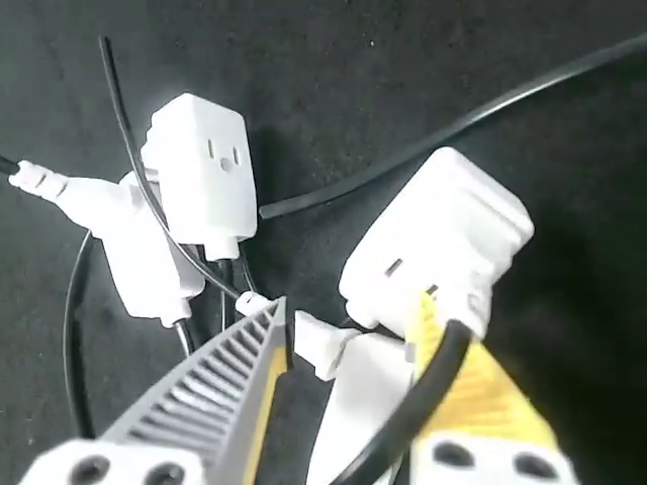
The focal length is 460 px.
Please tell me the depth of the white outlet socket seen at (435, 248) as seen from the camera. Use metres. Roughly 0.115 metres
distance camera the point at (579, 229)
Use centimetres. Roughly 13.1 centimetres
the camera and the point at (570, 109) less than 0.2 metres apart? Yes
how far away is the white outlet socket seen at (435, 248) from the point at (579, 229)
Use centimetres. Roughly 4.9 centimetres
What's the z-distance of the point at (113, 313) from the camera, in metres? Roughly 0.204 metres
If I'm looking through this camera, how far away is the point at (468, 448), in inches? Roughly 2.9 inches
